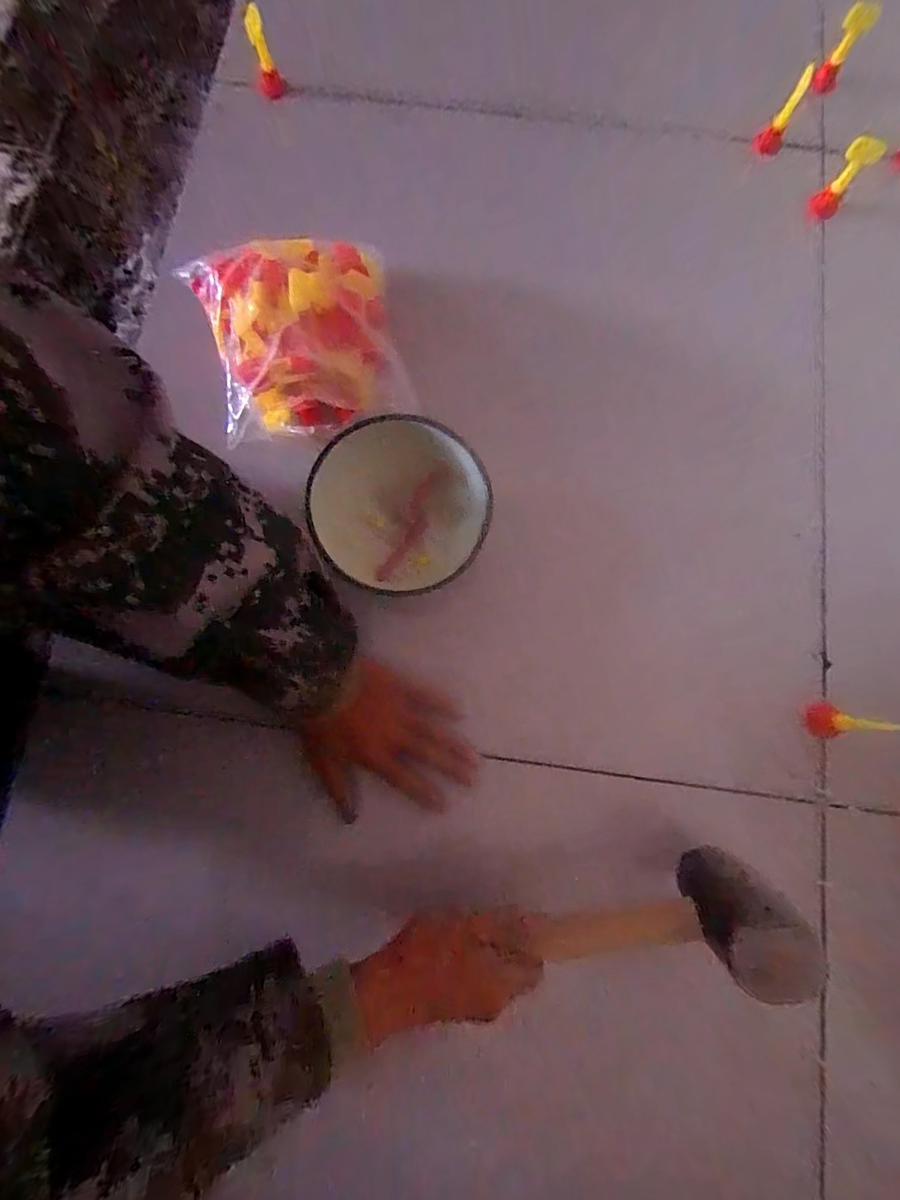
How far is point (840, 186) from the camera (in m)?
0.555
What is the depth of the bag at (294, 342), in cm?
49.4
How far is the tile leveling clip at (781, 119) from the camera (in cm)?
58.9
